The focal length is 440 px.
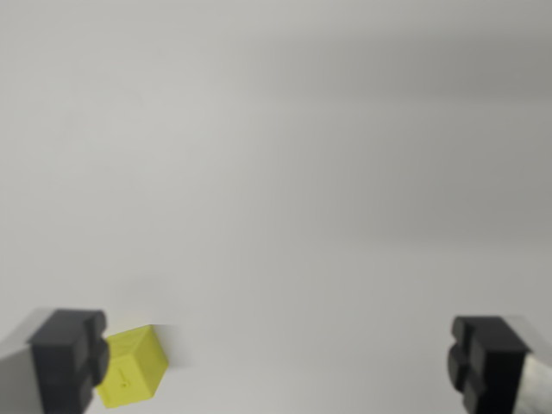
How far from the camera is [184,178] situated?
1.421 ft

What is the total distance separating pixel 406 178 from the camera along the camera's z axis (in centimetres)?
42.4

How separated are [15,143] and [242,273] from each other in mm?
258

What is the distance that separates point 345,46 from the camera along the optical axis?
393mm

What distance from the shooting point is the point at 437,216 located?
433 millimetres

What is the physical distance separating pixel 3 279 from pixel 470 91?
0.511 meters

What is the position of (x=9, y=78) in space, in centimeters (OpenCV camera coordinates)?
(-25.7, -12.2, 41.3)

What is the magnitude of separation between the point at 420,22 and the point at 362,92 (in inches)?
2.96

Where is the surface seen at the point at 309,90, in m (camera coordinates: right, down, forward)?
(0.025, -0.109, 0.405)

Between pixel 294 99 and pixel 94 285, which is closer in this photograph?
pixel 294 99

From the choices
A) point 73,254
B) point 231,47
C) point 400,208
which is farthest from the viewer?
point 73,254

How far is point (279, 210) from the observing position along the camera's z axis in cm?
43.8

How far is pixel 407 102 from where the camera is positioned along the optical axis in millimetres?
404

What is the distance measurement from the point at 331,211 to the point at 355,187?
0.111 ft

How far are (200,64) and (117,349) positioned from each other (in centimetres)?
29.7

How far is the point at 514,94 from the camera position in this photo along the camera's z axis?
399mm

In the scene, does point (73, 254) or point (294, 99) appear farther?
point (73, 254)

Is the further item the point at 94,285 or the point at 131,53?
the point at 94,285

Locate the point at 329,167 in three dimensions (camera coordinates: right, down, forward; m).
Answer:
(0.046, -0.040, 0.424)

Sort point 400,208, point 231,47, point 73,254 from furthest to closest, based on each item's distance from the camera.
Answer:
point 73,254, point 400,208, point 231,47

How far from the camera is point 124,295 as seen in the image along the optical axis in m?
0.472

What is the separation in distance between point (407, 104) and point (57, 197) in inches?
14.00

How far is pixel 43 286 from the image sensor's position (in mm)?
474
